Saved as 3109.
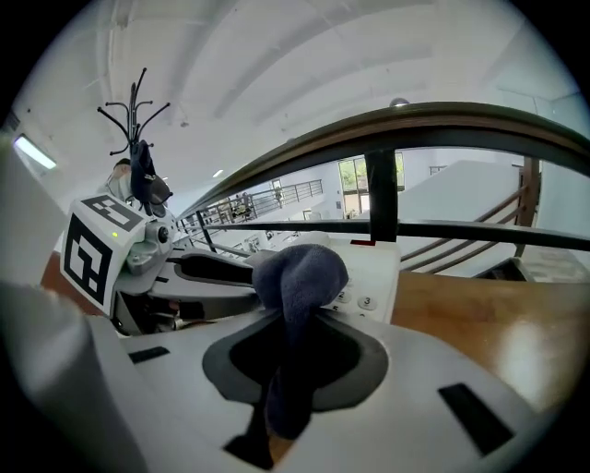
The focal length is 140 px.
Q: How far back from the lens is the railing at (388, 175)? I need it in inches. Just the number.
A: 8.9
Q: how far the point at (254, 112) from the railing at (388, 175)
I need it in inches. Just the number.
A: 227.3
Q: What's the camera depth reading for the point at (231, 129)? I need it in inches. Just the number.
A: 159.9
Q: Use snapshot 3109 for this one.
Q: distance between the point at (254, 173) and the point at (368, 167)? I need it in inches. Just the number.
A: 12.1
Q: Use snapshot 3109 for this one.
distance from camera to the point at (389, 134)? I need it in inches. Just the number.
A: 6.7
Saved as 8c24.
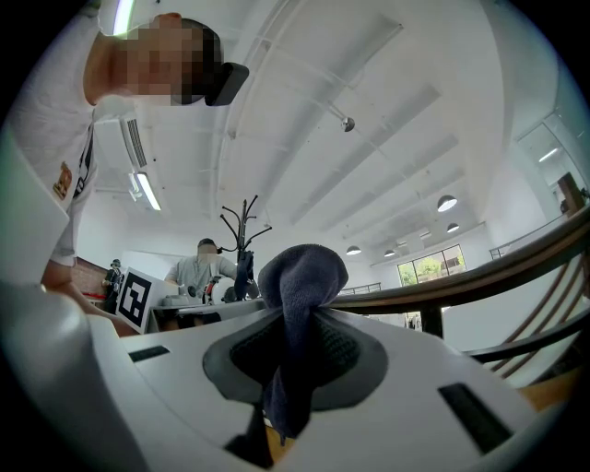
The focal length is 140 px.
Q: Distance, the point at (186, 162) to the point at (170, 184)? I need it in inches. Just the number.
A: 42.1
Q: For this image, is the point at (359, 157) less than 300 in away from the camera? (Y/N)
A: Y.
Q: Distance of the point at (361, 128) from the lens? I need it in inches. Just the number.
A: 103.4
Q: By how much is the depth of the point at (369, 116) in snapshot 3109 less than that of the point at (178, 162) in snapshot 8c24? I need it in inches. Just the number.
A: 99.4
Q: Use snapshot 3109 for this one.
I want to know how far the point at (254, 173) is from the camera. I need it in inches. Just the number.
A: 15.2
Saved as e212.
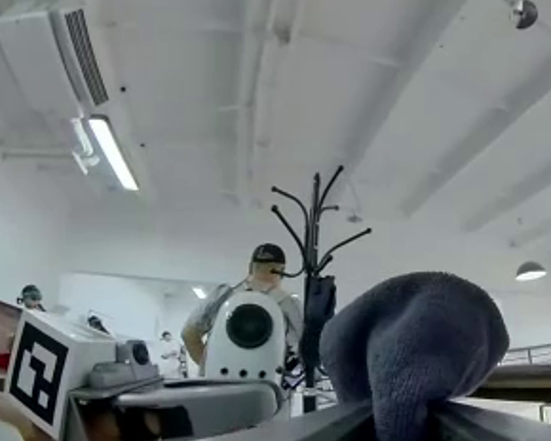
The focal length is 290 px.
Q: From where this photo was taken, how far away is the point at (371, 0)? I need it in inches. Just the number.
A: 98.9
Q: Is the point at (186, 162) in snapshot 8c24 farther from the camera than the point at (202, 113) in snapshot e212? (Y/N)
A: N.
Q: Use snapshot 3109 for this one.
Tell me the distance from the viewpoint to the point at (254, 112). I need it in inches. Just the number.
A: 149.1
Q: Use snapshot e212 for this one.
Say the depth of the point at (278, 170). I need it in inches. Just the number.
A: 201.5
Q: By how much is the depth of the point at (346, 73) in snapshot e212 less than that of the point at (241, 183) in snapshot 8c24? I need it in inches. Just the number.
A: 22.3
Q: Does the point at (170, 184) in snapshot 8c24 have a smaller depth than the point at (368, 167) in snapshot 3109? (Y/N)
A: N.
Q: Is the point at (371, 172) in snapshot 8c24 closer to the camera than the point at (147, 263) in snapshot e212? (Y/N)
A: Y.
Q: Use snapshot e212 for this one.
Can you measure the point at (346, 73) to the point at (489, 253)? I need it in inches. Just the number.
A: 209.3
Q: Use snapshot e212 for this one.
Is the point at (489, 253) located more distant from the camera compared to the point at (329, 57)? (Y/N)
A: Y.
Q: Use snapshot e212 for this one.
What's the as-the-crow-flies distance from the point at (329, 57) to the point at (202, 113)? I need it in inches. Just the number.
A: 73.2
